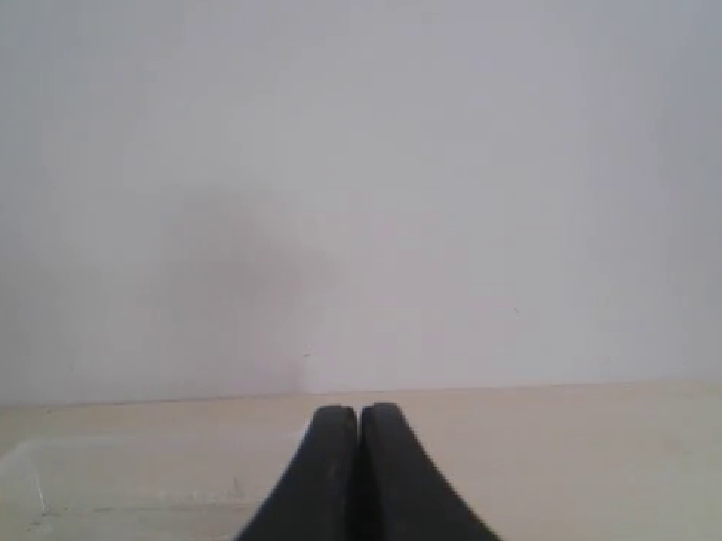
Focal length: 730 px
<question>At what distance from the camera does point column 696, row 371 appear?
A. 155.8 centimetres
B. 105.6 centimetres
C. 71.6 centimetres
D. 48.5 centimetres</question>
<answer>C</answer>
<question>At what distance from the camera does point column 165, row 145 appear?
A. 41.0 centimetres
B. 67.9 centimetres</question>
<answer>B</answer>
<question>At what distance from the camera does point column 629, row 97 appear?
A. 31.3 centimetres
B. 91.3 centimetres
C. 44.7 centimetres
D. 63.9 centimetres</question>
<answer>D</answer>
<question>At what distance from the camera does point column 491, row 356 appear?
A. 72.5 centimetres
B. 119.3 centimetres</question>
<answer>A</answer>
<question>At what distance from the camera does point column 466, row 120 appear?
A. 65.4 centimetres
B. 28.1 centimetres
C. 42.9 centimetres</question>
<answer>A</answer>
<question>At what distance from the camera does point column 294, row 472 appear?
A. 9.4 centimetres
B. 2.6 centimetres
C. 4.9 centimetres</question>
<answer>A</answer>
